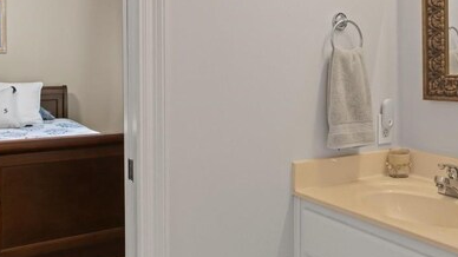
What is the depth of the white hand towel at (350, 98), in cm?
160.9
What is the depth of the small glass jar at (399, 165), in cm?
173.8
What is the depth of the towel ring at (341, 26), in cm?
168.3
